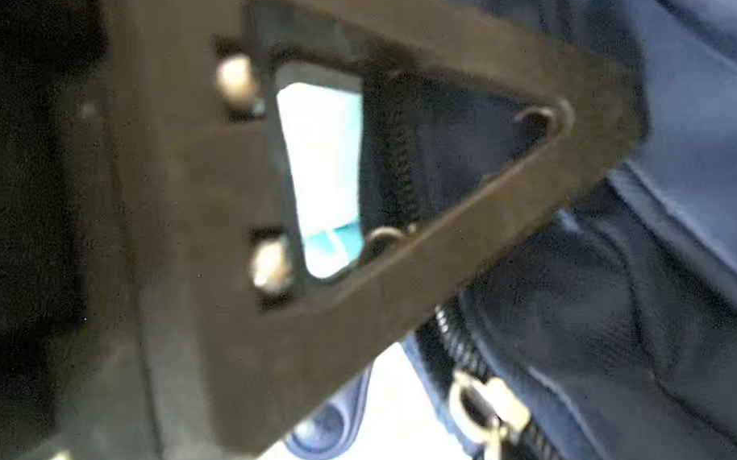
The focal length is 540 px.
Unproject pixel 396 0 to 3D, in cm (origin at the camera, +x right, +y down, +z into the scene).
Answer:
(0.4, -2.9, 7.3)

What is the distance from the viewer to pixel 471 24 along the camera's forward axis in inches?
3.05

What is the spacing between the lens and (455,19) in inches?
3.03

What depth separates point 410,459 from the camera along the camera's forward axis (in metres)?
0.245

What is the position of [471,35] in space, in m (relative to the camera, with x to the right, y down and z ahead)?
(0.015, -0.027, 0.078)

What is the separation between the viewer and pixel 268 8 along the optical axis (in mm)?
65

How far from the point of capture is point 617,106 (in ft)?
0.291

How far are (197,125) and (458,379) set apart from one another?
0.066 m

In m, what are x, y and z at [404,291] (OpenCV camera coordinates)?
(0.005, 0.007, 0.072)

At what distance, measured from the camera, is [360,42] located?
73 mm

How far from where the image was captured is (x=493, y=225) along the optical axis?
0.080 meters

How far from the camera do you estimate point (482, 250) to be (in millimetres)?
79

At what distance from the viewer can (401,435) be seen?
0.827ft
